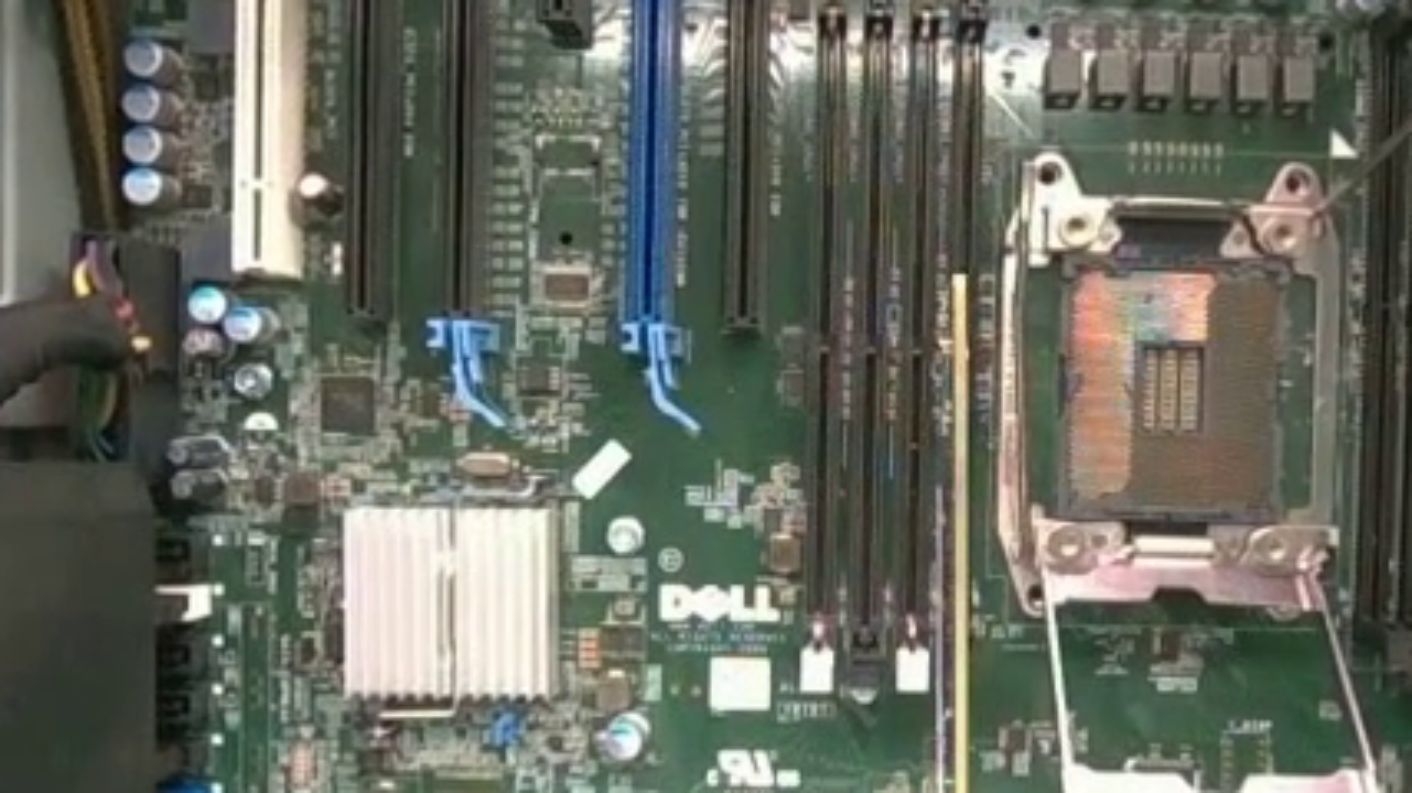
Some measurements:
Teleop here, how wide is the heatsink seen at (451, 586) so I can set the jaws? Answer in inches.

About 1.8 inches.

